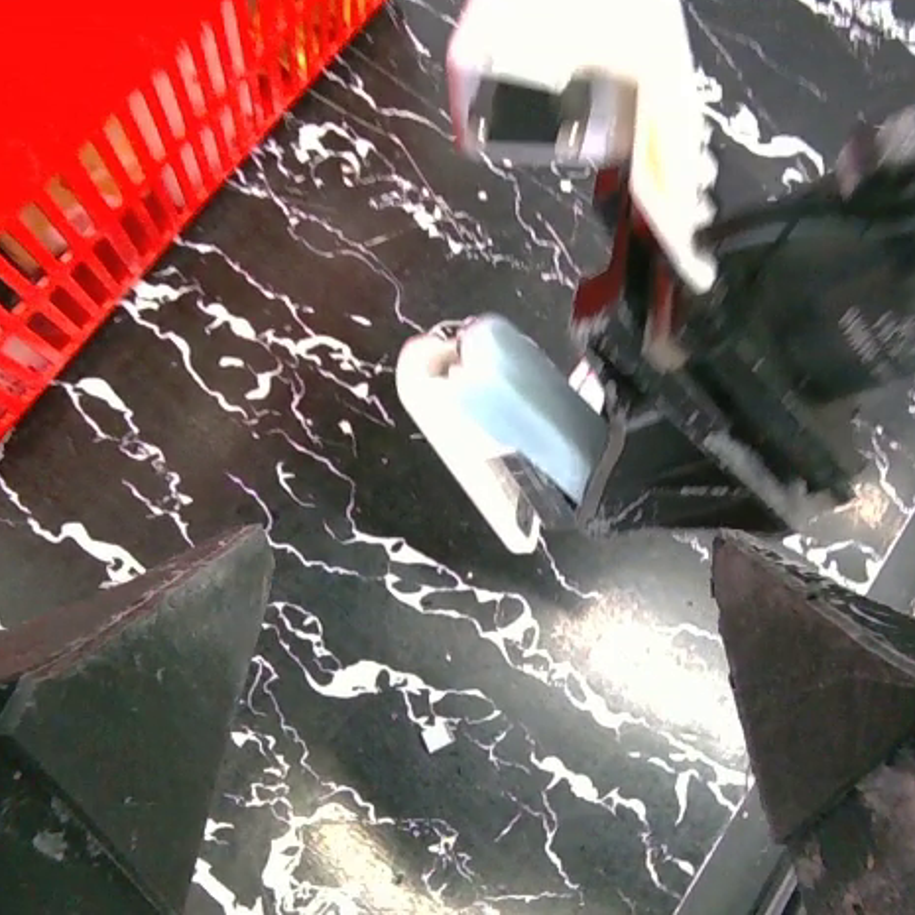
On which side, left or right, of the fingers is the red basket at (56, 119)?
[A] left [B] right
A
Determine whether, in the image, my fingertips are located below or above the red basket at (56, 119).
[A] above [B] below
B
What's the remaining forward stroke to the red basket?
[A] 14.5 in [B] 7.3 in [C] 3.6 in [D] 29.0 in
B
